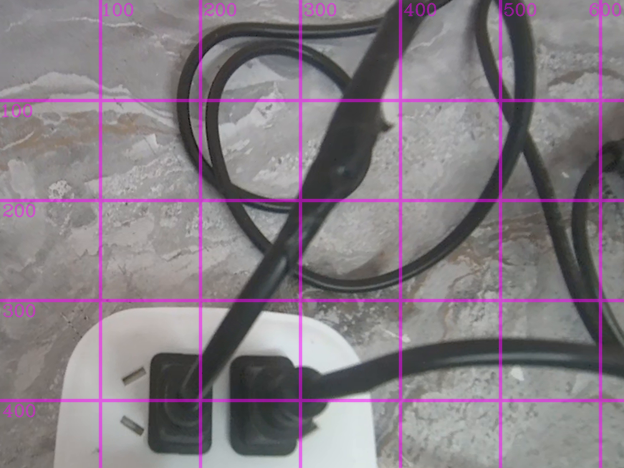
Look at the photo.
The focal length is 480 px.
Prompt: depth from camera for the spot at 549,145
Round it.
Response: About 25 cm.

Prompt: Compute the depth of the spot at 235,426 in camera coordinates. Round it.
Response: Maybe 13 cm.

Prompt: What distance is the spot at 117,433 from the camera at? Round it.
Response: It's 12 cm away.

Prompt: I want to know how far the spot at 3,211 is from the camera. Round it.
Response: Depth: 16 cm.

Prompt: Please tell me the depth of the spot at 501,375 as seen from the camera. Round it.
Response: Depth: 21 cm.

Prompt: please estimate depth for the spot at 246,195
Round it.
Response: The depth is 19 cm.

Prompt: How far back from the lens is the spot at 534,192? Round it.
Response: 24 cm from the camera.

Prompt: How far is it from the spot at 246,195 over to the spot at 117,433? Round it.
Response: Just about 10 cm.

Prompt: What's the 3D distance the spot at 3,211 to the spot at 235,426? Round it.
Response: About 11 cm apart.

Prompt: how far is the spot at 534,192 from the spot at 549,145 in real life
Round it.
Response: That's roughly 2 cm.

